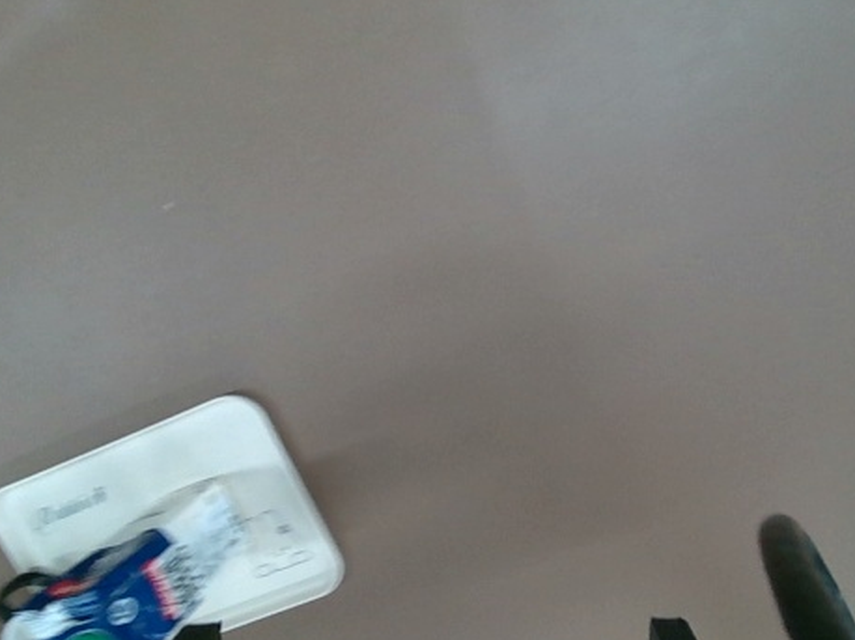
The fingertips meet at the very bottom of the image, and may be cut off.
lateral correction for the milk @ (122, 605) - left
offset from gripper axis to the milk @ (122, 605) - 24.7 centimeters to the left, then 15.1 centimeters down
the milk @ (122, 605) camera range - 51.7 centimeters
